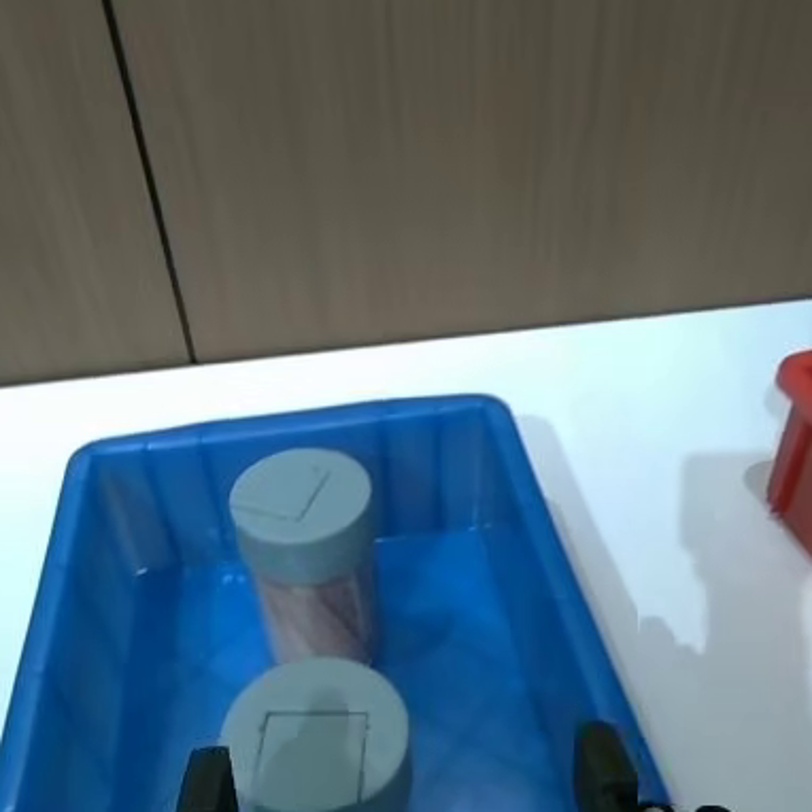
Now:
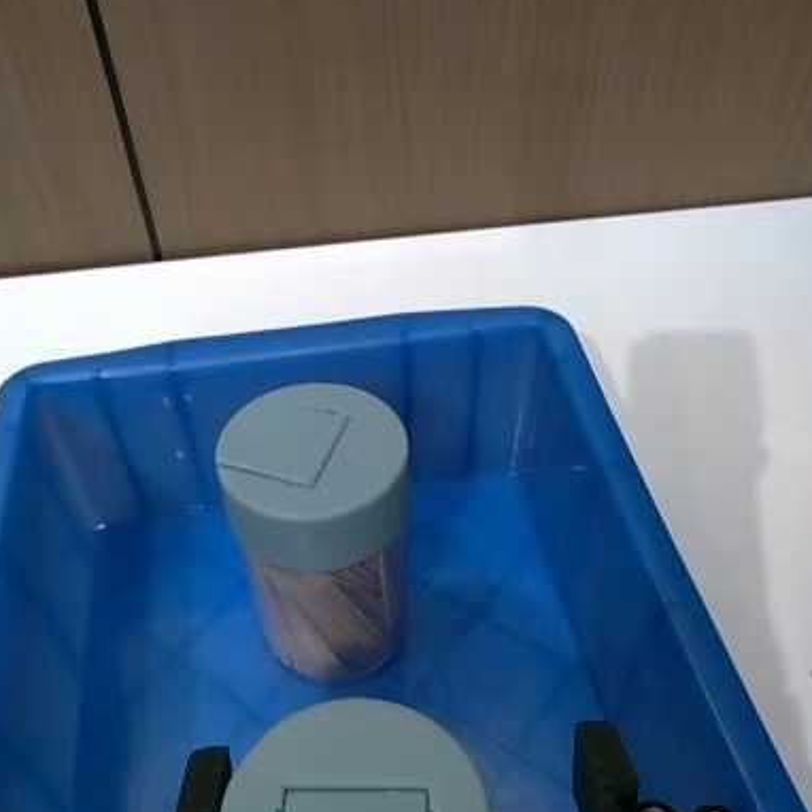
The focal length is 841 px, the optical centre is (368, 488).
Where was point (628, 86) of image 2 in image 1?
[576, 221]
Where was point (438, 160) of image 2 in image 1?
[424, 282]
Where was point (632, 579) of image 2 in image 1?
[542, 592]
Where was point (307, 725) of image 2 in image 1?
[286, 673]
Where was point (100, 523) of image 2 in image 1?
[142, 568]
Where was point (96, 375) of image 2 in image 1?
[144, 446]
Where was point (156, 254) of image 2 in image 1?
[192, 358]
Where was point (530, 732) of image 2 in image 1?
[477, 726]
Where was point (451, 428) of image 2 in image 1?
[422, 491]
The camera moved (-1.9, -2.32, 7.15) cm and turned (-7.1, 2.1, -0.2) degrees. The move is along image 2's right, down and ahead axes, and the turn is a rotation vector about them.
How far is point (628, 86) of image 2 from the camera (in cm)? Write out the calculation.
In image 1: (576, 221)
Lens distortion: small
With the camera's turn undone = (576, 221) rotated by (7.1, -2.1, 0.2) degrees = (554, 105)
Disparity in x = 554 - 628 = -74 px
Pixels from centre = 554 - 368 = 186 px
Depth = (focal length · move right - pixels from centre · move ahead) / disparity = (841 · (-1.9) - 186 · 7.15) / (-74) = (-1597.9 - 1329.9) / (-74) = -2927.8 / (-74) = 39.6 cm
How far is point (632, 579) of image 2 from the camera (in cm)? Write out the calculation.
In image 1: (542, 592)
Lens distortion: small
With the camera's turn undone = (542, 592) rotated by (7.1, -2.1, 0.2) degrees = (509, 487)
Disparity in x = 509 - 632 = -123 px
Pixels from centre = 509 - 368 = 141 px
Depth = (focal length · move right - pixels from centre · move ahead) / disparity = (841 · (-1.9) - 141 · 7.15) / (-123) = (-1597.9 - 1008.15) / (-123) = -2606.05 / (-123) = 21.2 cm
